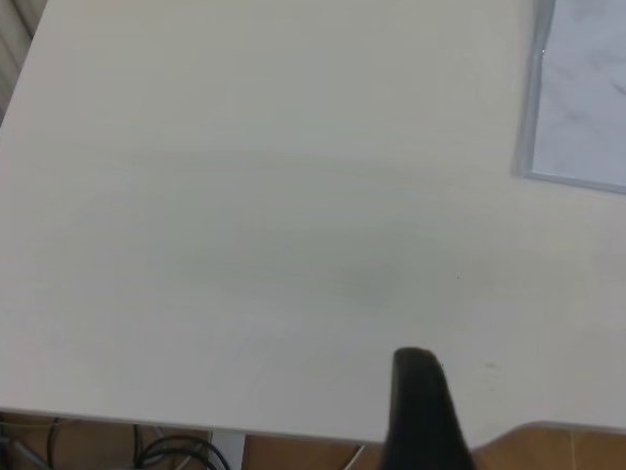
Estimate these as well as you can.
pixel (369,158) distance to camera	548 millimeters
distance between pixel (369,158) and pixel (171,450)	810 millimeters
pixel (171,450) camera distance	1156 millimeters
front-most of pixel (413,315), pixel (144,436)	Pixel (413,315)
pixel (590,370) depth	468 millimeters
pixel (81,304) distance from viewpoint	487 millimeters
